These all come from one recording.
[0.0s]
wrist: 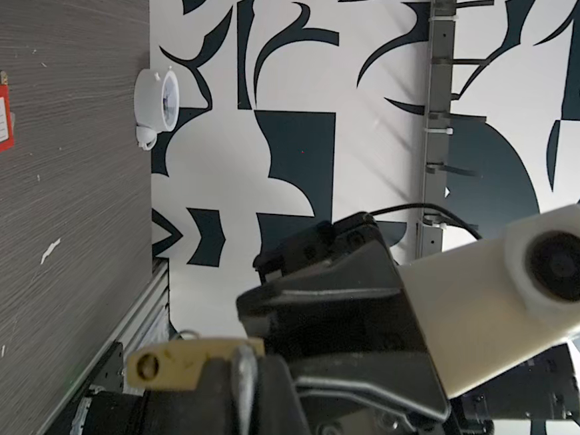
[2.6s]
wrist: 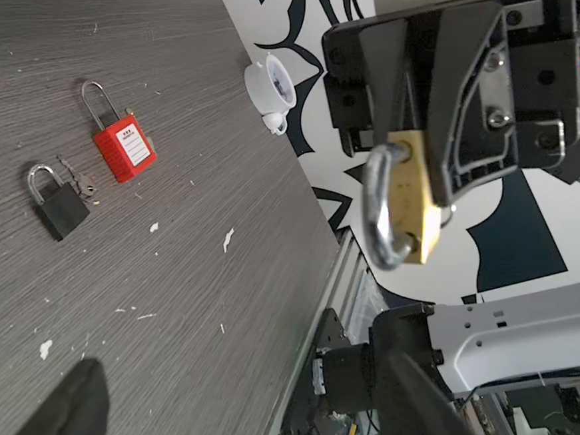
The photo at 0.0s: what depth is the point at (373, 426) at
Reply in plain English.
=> By my estimate, the point at (373, 426) is 186 mm from the camera.
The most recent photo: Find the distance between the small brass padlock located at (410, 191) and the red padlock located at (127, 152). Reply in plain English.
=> A straight line from the small brass padlock located at (410, 191) to the red padlock located at (127, 152) would be 289 mm long.
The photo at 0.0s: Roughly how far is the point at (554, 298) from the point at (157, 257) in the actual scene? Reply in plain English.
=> Going straight from the point at (554, 298) to the point at (157, 257) covers 717 mm.
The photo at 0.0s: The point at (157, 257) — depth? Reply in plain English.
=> Measured from the camera, the point at (157, 257) is 807 mm away.
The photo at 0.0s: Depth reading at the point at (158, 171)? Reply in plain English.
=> The camera is separated from the point at (158, 171) by 762 mm.
